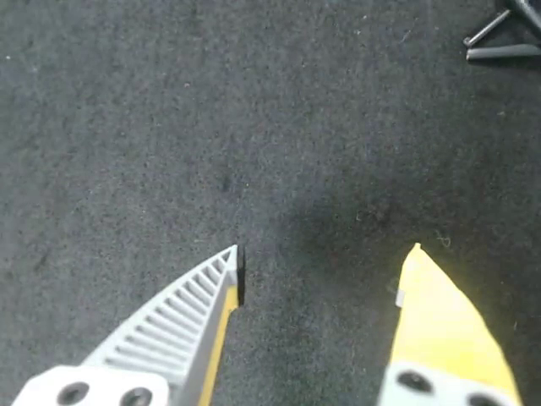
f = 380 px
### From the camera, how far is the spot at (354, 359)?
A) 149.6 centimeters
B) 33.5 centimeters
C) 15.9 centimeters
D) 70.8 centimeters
C

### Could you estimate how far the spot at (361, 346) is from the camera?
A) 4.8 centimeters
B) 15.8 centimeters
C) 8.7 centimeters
B

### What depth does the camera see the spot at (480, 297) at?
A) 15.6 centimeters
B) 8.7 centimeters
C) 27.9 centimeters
A

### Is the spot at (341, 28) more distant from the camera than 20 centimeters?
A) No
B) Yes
A

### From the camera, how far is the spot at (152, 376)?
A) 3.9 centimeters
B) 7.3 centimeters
B

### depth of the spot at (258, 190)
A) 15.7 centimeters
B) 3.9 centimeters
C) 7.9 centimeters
A

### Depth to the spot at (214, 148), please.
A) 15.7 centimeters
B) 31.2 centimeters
A

